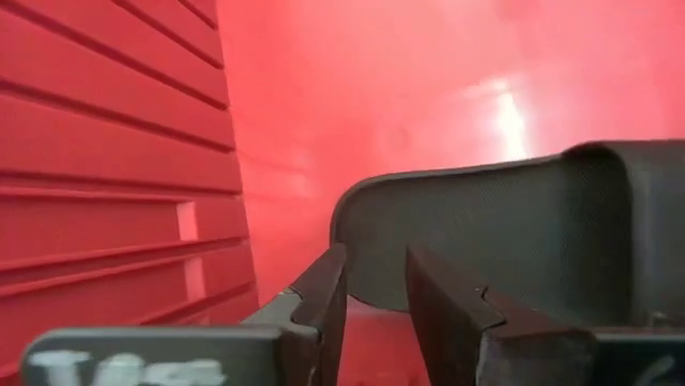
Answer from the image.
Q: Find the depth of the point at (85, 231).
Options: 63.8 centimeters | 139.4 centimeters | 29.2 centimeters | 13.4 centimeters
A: 13.4 centimeters
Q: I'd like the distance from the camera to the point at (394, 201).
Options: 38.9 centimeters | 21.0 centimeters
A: 21.0 centimeters
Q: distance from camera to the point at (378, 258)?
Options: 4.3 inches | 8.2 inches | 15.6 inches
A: 8.2 inches
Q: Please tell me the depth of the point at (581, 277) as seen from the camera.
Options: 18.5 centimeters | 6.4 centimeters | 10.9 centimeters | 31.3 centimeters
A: 18.5 centimeters
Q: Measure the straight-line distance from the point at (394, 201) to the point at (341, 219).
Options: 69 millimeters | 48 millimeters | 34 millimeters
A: 34 millimeters
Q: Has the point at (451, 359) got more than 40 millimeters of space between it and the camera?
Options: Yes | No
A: Yes
